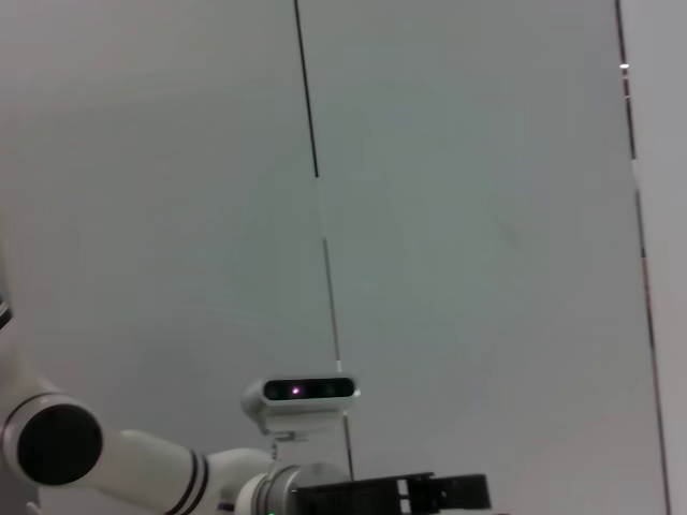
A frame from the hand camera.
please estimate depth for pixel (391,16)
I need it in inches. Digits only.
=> 29.7
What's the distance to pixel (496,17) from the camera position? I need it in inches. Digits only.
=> 29.9
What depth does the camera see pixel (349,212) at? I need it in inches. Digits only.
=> 30.5
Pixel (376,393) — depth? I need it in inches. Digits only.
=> 31.1
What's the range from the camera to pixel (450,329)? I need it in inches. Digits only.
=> 31.1
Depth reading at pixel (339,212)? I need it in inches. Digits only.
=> 30.4
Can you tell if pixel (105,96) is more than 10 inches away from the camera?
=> Yes.
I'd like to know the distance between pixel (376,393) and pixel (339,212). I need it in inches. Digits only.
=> 8.8
